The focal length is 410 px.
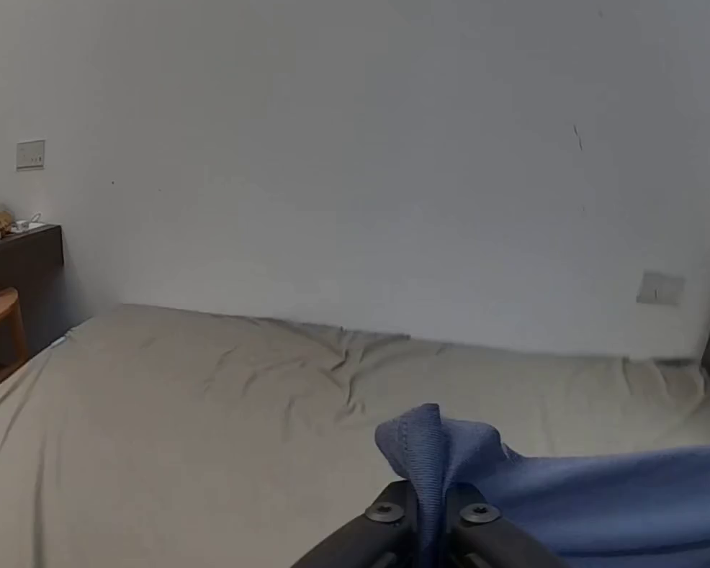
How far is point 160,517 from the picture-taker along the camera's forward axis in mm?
494

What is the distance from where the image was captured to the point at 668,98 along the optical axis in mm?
874

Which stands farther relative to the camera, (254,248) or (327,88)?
(254,248)

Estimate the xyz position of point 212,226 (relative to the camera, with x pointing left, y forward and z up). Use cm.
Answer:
(42.1, 116.2, 16.8)

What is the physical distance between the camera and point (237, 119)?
107.2cm

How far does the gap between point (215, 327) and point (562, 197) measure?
1.03 m

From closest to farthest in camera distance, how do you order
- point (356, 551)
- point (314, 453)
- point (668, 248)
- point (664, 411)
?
point (356, 551) → point (314, 453) → point (664, 411) → point (668, 248)

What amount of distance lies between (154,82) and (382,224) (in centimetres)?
82.4

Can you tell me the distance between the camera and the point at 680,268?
999 mm

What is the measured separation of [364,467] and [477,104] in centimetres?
90.2

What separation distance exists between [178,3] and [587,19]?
3.876 ft

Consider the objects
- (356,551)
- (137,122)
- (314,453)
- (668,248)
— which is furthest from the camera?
(137,122)

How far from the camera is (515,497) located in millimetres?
128

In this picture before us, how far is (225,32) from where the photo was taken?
1010 mm

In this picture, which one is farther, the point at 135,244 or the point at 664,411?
the point at 135,244

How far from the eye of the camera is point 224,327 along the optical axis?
3.742ft

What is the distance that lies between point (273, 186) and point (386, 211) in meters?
0.32

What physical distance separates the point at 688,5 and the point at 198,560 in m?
1.75

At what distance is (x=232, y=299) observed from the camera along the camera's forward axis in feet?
3.98

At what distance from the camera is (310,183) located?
3.589ft

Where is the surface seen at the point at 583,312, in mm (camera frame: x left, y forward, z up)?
(-674, 1083, -80)

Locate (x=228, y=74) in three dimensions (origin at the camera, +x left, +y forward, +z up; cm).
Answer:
(37.4, 104.2, 58.2)

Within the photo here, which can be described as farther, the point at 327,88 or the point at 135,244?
the point at 135,244
